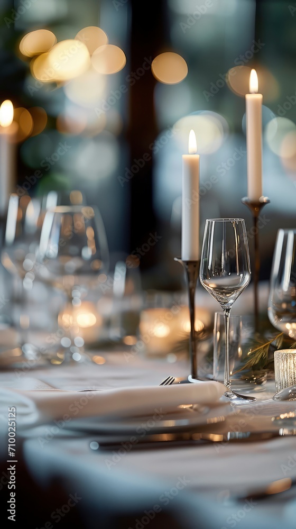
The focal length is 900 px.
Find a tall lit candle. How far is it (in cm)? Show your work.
Location: (191, 201)
Opposite edges: (190, 260), (191, 130)
Span in pixels = sqrt((191 - 190)^2 + (260 - 130)^2) = 130 px
Real span ≈ 16.2 cm
Depth = focal length * real span / span in pixels = 900 * 16.2 / 130 = 112.2 cm
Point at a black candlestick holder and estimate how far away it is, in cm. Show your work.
Location: (255, 215)
Opposite edges: (255, 200), (256, 331)
Span in pixels = sqrt((256 - 255)^2 + (331 - 200)^2) = 131 px
Real span ≈ 17.8 cm
Depth = focal length * real span / span in pixels = 900 * 17.8 / 131 = 122.3 cm
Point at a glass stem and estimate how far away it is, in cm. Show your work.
Location: (226, 348)
Opposite edges: (227, 308), (228, 388)
Span in pixels = sqrt((228 - 227)^2 + (388 - 308)^2) = 80 px
Real span ≈ 9.4 cm
Depth = focal length * real span / span in pixels = 900 * 9.4 / 80 = 105.8 cm
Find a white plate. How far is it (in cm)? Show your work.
Location: (156, 420)
Opposite edges: (71, 428), (231, 412)
Span in pixels = sqrt((231 - 71)^2 + (428 - 412)^2) = 161 px
Real span ≈ 16.5 cm
Depth = focal length * real span / span in pixels = 900 * 16.5 / 161 = 92.2 cm
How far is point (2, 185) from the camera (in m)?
1.33
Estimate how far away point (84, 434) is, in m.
0.90
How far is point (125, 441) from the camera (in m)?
0.88
